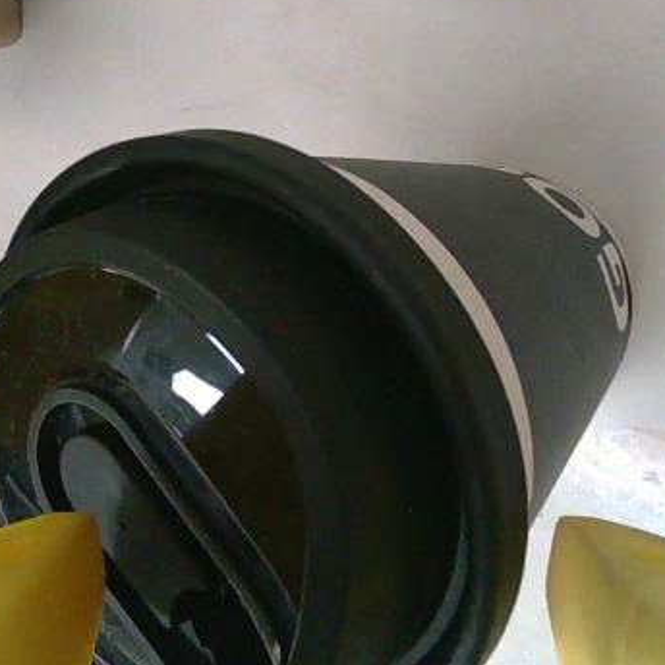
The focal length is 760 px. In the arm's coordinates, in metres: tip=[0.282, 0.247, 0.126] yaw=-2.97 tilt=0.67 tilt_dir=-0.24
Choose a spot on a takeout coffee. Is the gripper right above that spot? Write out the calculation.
Takeout coffee: at (281, 435)
Going straight down, the gripper lands at: (326, 552)
Gap right in the picture ≈ 0.004 m
Gap up in the picture ≈ 0.022 m
Picture right, in the arm's axes = (cos(yaw), sin(yaw)) = (cos(-2.97), sin(-2.97)) = (-0.985, -0.171)
Picture up, in the arm's axes = (-sin(yaw), cos(yaw)) = (0.171, -0.985)
Move = gap right * picture right + gap up * picture up = 0.004 * (-0.985, -0.171) + 0.022 * (0.171, -0.985) = (0.000, -0.022) m
Goal = tip + move = (0.282, 0.247) + (0.000, -0.022) = (0.282, 0.225) m
Distance to move = sqrt(0.000^2 + (-0.022)^2) = 0.022 m
Lined up (within 0.02 m)? 0.022 >= 0.02, so no
